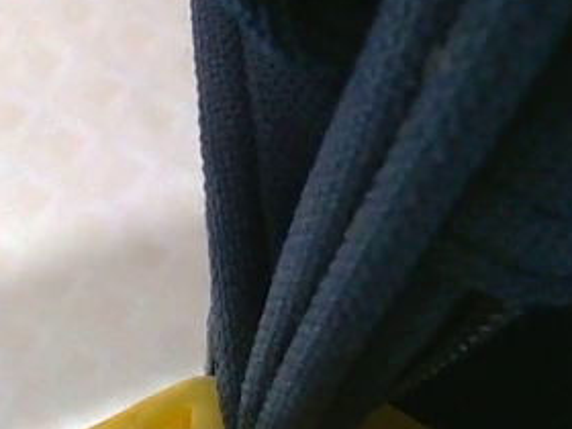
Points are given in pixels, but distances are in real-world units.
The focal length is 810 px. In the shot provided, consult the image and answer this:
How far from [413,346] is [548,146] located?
20mm

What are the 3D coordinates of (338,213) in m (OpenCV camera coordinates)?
(0.004, 0.000, 0.062)

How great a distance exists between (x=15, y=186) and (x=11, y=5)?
0.140 meters

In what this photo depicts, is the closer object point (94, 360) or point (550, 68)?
point (550, 68)

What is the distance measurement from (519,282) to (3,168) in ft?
1.938

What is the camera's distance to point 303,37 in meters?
0.063

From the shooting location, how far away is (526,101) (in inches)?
2.19

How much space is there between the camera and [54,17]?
1.991ft

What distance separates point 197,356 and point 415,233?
599 mm

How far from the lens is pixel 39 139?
23.92 inches

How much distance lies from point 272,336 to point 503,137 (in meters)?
0.026

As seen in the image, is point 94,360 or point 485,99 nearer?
point 485,99

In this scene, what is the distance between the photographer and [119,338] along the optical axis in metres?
0.627

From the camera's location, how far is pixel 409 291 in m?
0.063

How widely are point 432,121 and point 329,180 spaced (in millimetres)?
10

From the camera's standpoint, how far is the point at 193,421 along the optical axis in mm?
83

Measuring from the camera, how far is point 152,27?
626 mm

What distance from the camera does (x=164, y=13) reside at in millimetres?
628

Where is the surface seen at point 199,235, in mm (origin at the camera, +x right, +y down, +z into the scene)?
(-69, 16, 640)

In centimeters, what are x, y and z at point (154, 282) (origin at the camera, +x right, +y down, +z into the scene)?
(-10.3, 5.2, 63.2)
